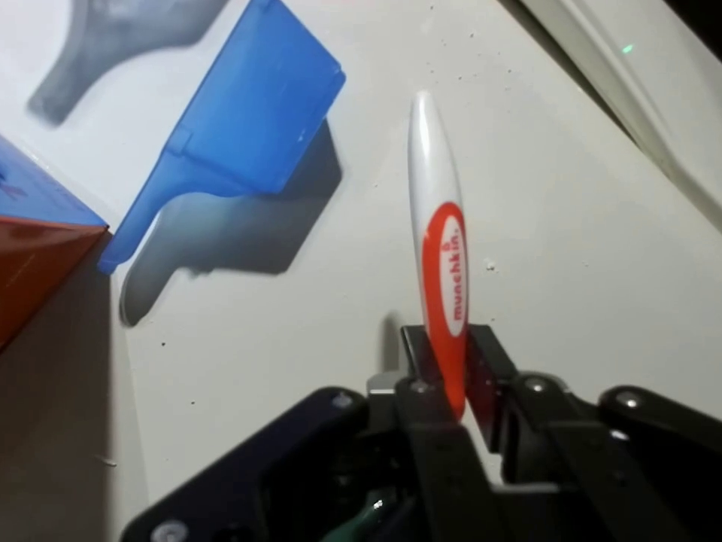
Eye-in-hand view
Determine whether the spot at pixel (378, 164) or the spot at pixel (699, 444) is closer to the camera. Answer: the spot at pixel (699, 444)
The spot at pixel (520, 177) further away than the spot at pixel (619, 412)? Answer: yes
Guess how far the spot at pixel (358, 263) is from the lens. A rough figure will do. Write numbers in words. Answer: twenty-seven centimetres
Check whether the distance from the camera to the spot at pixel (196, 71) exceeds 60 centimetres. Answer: no
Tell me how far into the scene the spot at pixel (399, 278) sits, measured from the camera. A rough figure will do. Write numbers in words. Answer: twenty-seven centimetres
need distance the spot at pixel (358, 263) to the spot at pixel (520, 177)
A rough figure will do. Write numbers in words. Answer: nine centimetres
